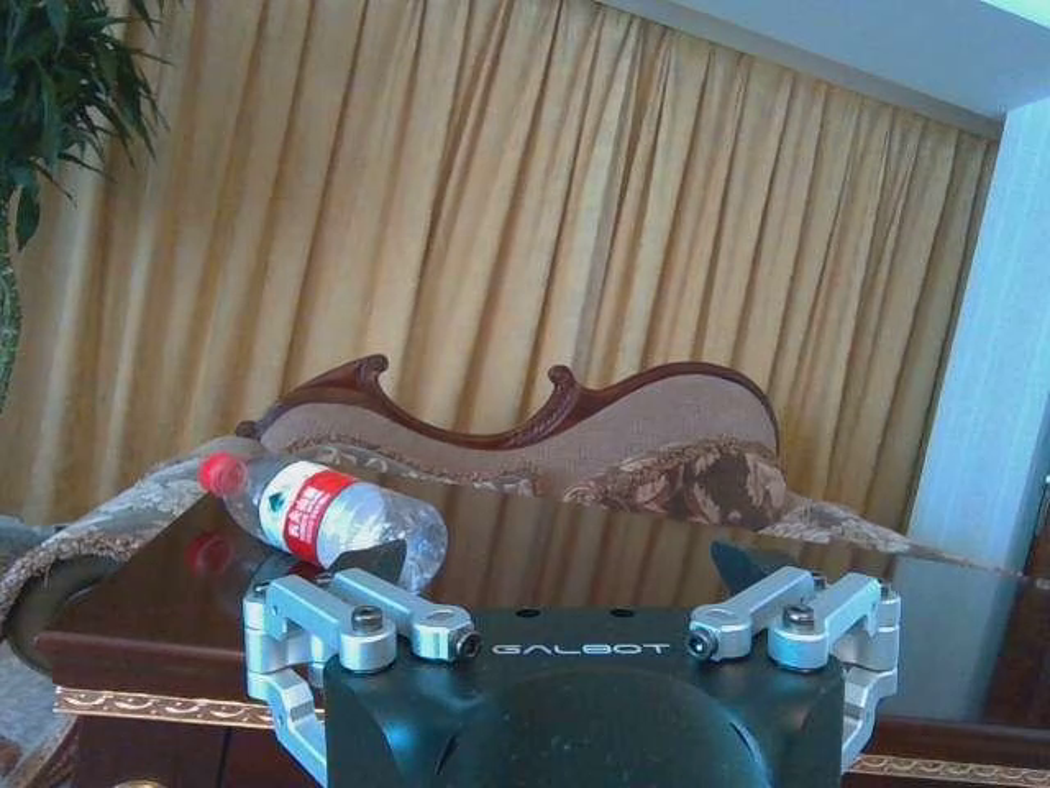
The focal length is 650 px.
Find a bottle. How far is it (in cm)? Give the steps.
Position in the image: (304, 508)
Edges: (305, 558), (336, 472)
Span in pixels = sqrt((336 - 305)^2 + (558 - 472)^2) = 91 px
True span: about 5.9 cm
Distance from the camera = focal length * true span / span in pixels = 650 * 5.9 / 91 = 42.1 cm
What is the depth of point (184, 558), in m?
0.413
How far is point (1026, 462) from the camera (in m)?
2.098
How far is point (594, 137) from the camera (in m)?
2.493
